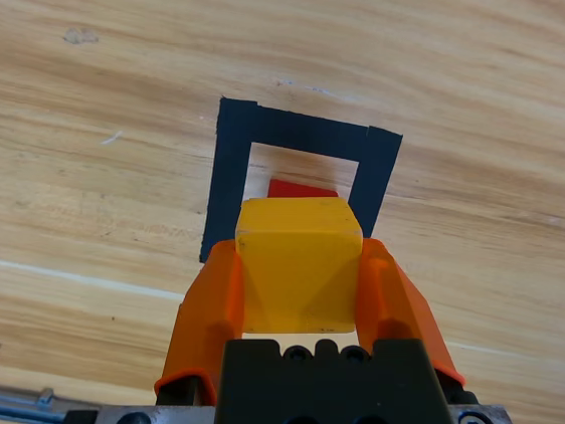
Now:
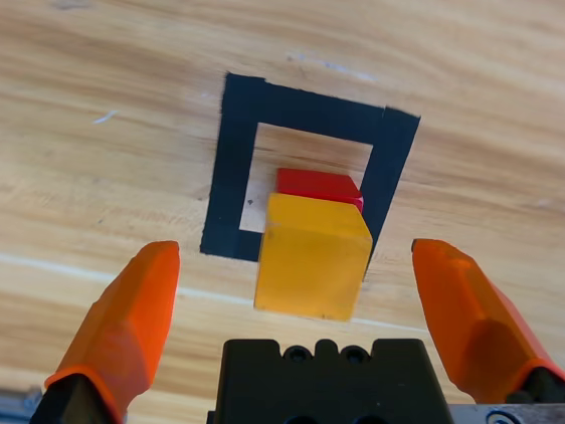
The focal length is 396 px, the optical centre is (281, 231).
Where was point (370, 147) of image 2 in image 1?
[356, 163]
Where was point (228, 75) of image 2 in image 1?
[222, 100]
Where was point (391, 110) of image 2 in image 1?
[375, 129]
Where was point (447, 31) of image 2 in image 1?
[425, 57]
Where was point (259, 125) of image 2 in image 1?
[253, 144]
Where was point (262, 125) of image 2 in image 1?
[256, 144]
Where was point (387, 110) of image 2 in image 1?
[371, 129]
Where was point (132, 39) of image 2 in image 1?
[135, 68]
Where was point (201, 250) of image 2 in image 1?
[200, 260]
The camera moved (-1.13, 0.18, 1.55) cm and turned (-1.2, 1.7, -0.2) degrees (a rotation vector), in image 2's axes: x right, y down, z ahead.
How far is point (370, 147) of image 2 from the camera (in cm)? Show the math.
Same point in image 1: (356, 163)
Lens distortion: small
Corrected for the turn = (356, 163) rotated by (1.2, -1.7, 0.2) degrees = (344, 155)
Disparity in x = 344 - 370 = -26 px
Pixels from centre = 344 - 281 = 63 px
Depth = (focal length × move right - pixels from centre × move ahead) / disparity = (396 × (-1.13) - 63 × 1.55) / (-26) = (-447.48 - 97.65) / (-26) = -545.13 / (-26) = 21.0 cm
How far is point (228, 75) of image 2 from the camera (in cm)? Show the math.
Same point in image 1: (222, 100)
Lens distortion: small
Corrected for the turn = (222, 100) rotated by (1.2, -1.7, 0.2) degrees = (210, 90)
Disparity in x = 210 - 228 = -18 px
Pixels from centre = 210 - 281 = -71 px
Depth = (focal length × move right - pixels from centre × move ahead) / disparity = (396 × (-1.13) - (-71) × 1.55) / (-18) = (-447.48 - (-110.05)) / (-18) = -337.43 / (-18) = 18.7 cm
